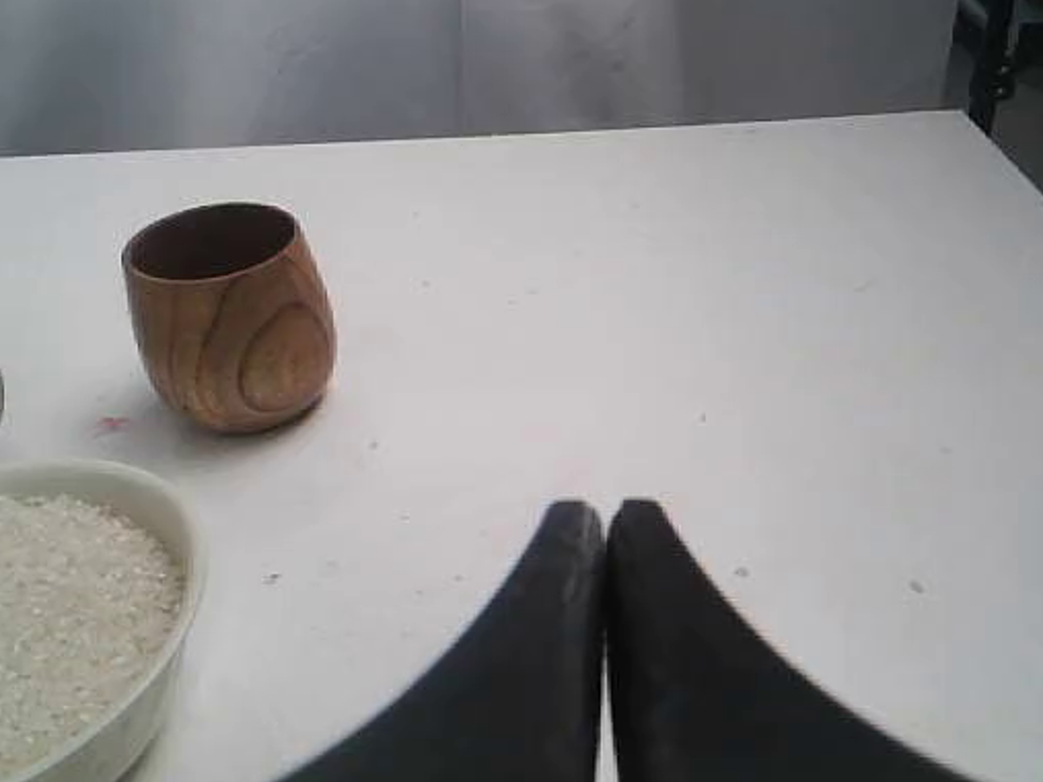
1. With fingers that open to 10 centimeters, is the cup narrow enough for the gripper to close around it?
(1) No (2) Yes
2
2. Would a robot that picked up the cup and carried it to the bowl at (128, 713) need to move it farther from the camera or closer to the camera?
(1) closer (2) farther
1
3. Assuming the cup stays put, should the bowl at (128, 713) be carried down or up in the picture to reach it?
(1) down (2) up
2
